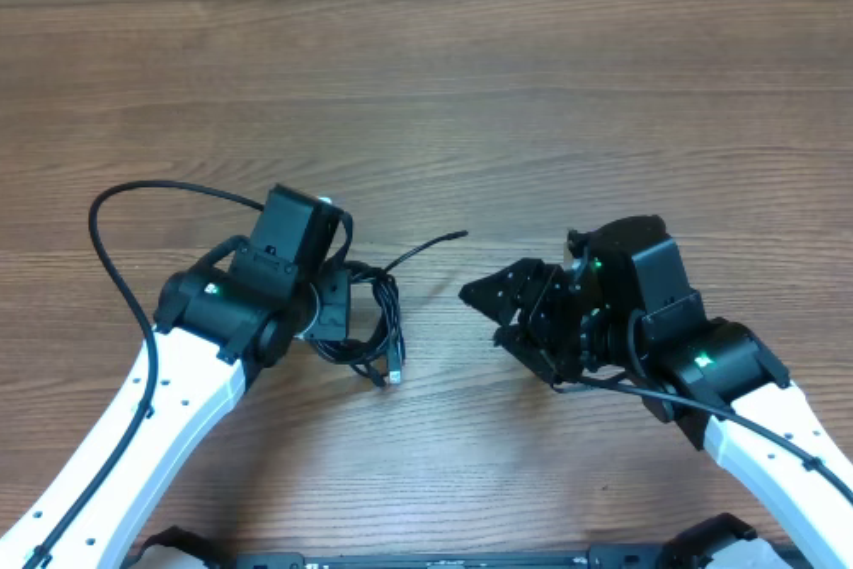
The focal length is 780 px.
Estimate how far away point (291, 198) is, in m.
0.57
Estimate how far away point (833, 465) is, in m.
0.48
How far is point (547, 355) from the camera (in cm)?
68.1
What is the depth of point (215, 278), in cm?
52.6
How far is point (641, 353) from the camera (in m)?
0.59
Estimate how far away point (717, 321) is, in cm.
59.3
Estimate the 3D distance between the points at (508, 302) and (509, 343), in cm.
10.1
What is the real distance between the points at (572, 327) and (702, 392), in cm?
14.5
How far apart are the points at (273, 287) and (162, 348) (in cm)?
10.4
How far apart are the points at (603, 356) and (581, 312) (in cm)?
4.1
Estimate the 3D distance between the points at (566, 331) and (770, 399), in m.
0.18
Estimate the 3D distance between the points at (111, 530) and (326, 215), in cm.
26.5
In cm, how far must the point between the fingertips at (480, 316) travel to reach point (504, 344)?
3.7
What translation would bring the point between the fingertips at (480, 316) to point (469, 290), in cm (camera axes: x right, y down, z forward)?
-1.4, -2.6, -2.3
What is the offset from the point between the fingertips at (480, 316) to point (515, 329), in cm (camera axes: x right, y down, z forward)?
3.5, 1.4, 0.9
